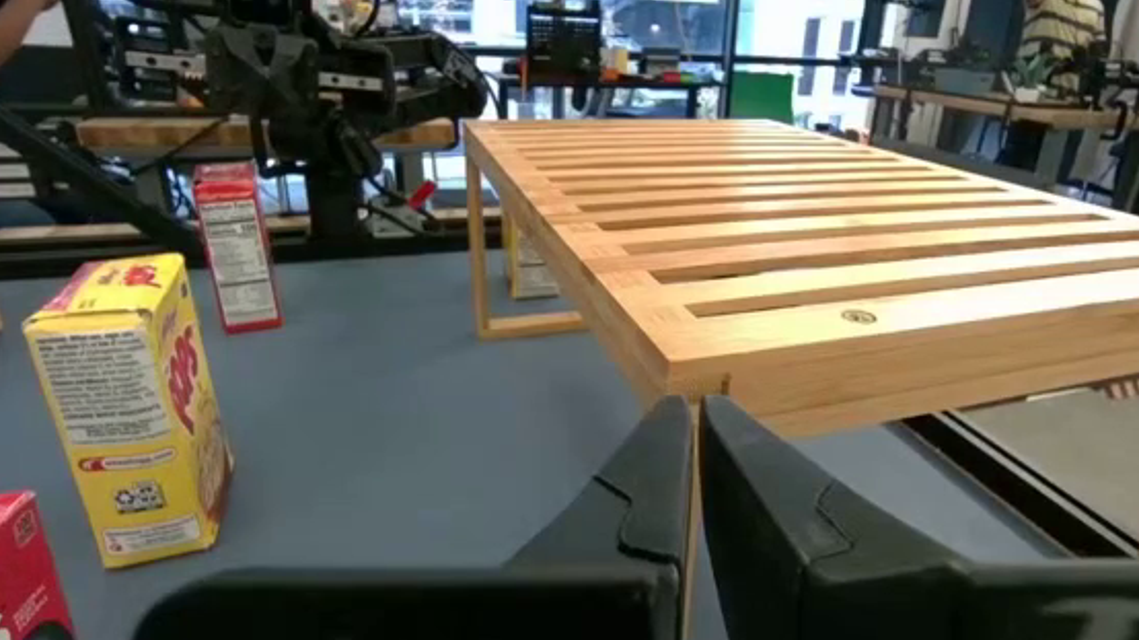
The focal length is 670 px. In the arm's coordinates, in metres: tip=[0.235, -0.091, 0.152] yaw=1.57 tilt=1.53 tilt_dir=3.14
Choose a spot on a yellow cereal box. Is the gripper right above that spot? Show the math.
Yellow cereal box: pixel (116, 332)
Where the gripper would land: below the image
Error right in the image: about -0.213 m
Error up in the image: about 0.143 m
Image right, in the arm's axes = (cos(yaw), sin(yaw)) = (cos(1.57), sin(1.57)) = (0.001, 1.000)
Image up, in the arm's axes = (-sin(yaw), cos(yaw)) = (-1.000, 0.001)
Move = error right * image right + error up * image up = -0.213 * (0.001, 1.000) + 0.143 * (-1.000, 0.001) = (-0.143, -0.213) m
New position = tip + move = (0.235, -0.091) + (-0.143, -0.213) = (0.092, -0.304) m
Length of the move = sqrt((-0.143)^2 + (-0.213)^2) = 0.257 m
Lined up (within 0.02 m)? 0.257 >= 0.02, so no
